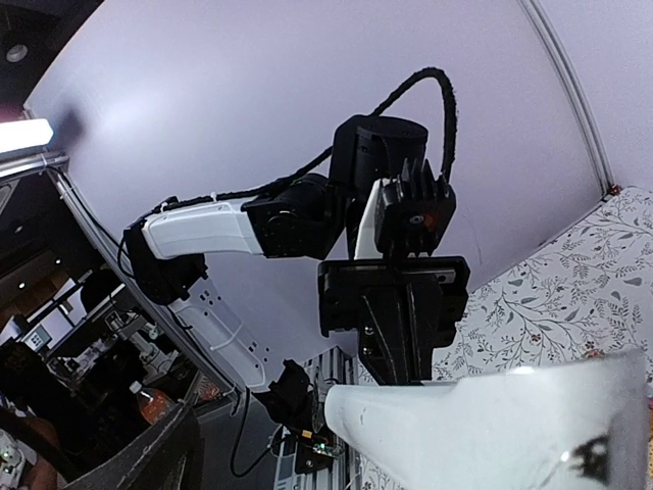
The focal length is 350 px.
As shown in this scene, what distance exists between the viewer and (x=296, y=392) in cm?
52.0

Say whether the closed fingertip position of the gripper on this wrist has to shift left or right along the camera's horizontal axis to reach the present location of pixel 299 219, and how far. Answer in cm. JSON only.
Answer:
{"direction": "left", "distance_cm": 2.5}

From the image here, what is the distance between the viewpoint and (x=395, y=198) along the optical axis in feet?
0.507

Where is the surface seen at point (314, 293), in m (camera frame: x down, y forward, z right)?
(0.106, 0.727, -0.028)

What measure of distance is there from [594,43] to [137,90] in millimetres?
873

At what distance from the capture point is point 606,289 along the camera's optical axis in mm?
414

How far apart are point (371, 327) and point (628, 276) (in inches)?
19.03

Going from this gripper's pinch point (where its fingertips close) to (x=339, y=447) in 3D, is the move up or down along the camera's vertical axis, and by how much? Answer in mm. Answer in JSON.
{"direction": "down", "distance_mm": 272}

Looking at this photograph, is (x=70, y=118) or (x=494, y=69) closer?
(x=494, y=69)

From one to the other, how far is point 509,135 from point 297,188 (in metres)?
0.510

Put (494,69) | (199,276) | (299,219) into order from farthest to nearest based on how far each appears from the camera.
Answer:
(494,69)
(199,276)
(299,219)

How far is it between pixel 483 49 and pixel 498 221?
0.346 metres

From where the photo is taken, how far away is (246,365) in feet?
1.592

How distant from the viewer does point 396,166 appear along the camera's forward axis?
0.242m

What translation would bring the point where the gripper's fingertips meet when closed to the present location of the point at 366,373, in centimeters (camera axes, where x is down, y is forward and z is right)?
(19.5, 53.5, 7.3)

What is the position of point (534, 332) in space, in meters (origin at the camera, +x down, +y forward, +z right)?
(0.136, 0.457, 0.315)

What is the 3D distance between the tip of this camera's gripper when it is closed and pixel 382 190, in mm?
104

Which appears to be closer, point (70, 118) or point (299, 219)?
point (299, 219)

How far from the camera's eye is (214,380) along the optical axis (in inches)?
30.54

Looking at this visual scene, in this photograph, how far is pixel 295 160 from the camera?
631mm

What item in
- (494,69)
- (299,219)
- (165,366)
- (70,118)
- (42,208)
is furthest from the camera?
(165,366)

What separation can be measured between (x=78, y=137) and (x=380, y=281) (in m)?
0.762

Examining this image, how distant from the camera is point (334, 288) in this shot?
0.212 metres

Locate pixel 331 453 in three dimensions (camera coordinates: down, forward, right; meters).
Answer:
(0.330, 0.478, 0.005)

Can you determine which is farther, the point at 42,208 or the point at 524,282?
the point at 42,208

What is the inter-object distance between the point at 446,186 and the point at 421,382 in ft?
0.333

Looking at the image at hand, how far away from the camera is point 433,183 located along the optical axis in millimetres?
155
